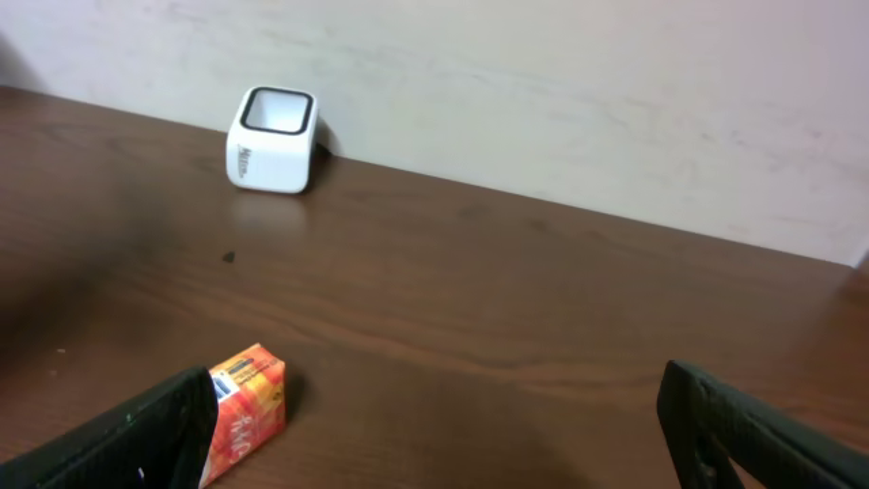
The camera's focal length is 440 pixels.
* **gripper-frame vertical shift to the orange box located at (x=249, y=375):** down by 82 mm
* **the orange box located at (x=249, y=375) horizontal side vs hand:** left
